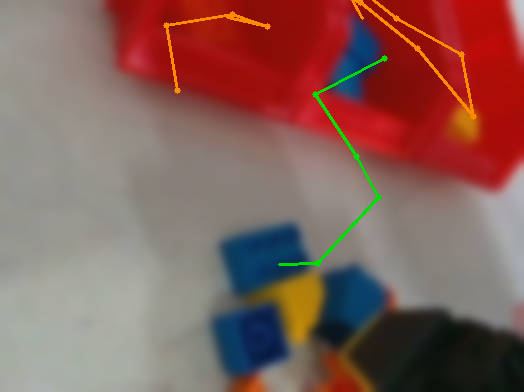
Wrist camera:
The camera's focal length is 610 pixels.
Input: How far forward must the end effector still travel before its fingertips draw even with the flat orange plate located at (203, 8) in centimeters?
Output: 31.8
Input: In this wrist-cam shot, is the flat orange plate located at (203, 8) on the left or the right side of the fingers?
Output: left
